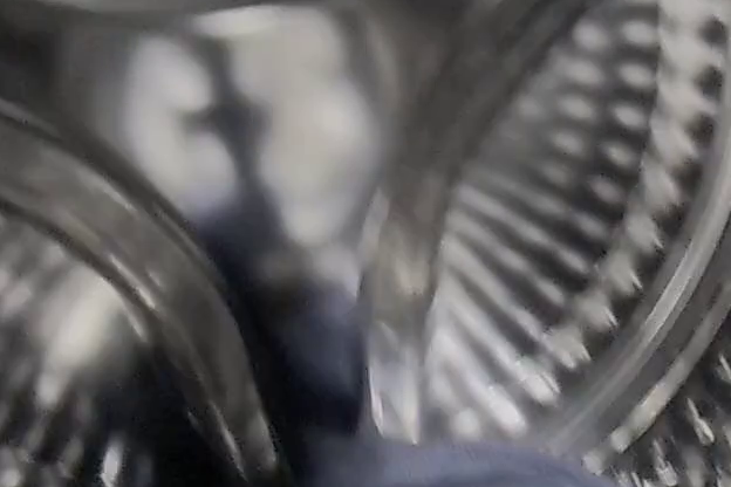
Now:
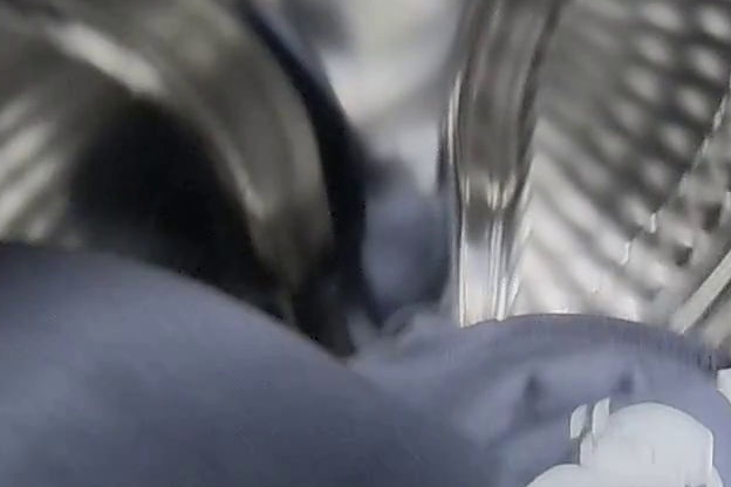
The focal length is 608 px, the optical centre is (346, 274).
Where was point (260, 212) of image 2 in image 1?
[186, 356]
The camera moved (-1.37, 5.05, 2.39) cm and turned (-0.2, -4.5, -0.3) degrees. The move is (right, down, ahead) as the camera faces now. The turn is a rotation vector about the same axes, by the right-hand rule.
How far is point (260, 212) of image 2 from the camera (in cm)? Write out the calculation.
Same point in image 1: (186, 356)
Lens distortion: small
With the camera's turn undone = (186, 356) rotated by (0.2, 4.5, 0.3) degrees = (236, 352)
Parallax in y = 352 - 212 = 140 px
Pixels from centre = 352 - 274 = 78 px
Depth = (focal length * move down - pixels from centre * move ahead) / parallax = (608 * 5.05 - 78 * 2.39) / 140 = (3070.4 - 186.42) / 140 = 2883.98 / 140 = 20.6 cm
